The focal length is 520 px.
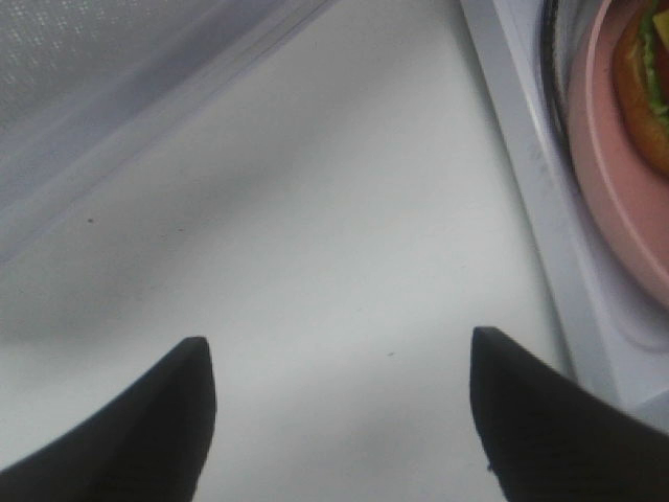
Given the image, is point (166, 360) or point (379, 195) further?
point (379, 195)

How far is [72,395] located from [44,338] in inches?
1.14

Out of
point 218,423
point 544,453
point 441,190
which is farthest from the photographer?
point 441,190

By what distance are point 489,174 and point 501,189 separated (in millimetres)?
11

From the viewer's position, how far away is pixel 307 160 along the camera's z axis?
279 mm

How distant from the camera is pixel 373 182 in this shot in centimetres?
28.7

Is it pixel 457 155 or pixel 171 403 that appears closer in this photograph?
pixel 171 403

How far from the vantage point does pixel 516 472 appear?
10.0 centimetres

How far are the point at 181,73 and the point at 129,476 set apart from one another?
23.4 cm

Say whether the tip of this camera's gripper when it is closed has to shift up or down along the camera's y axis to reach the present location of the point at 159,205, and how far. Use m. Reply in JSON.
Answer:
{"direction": "up", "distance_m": 0.052}

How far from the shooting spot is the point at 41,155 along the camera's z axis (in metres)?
0.247

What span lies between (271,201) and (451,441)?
15.2cm

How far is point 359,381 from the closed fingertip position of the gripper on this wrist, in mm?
151

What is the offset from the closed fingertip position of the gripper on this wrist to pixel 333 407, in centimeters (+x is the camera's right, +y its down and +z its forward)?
(-0.5, 4.6, 14.0)

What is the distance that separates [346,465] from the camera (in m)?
0.252

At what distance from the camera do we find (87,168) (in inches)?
10.08

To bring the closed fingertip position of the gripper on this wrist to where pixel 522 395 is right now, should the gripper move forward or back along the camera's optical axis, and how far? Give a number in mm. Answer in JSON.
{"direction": "back", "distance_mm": 21}

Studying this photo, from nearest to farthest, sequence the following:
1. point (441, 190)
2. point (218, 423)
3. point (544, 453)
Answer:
1. point (544, 453)
2. point (218, 423)
3. point (441, 190)

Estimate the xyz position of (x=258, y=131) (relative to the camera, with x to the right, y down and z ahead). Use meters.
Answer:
(-0.040, -0.053, 0.276)

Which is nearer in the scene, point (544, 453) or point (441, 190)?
point (544, 453)

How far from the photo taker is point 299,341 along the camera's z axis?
0.262 meters

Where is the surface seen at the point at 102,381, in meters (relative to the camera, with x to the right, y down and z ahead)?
(-0.106, 0.068, 0.241)

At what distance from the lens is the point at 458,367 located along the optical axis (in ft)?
0.902

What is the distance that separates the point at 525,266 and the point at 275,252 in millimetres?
141

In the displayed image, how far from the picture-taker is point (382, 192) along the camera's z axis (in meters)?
0.287

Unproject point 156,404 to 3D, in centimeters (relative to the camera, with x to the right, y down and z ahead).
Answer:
(-3.0, 2.9, 8.8)

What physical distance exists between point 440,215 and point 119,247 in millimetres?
168
